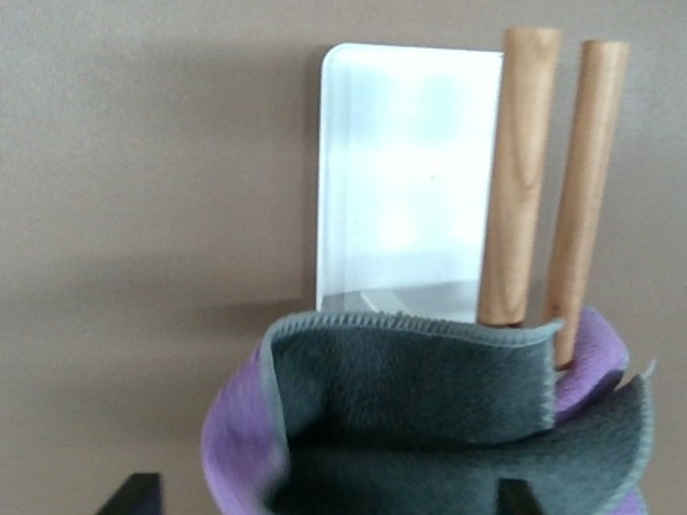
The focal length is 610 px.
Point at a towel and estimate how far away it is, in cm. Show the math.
Position in the image: (359, 445)
Edge pixels: (206, 477), (641, 471)
Size in pixels = sqrt((641 - 206)^2 + (477 - 471)^2) = 435 px
Physical size ≈ 13.9 cm
Distance = focal length * physical size / size in pixels = 610 * 13.9 / 435 = 19.5 cm
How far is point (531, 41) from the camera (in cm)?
16.2
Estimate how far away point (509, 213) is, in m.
0.18
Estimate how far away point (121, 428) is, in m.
0.30
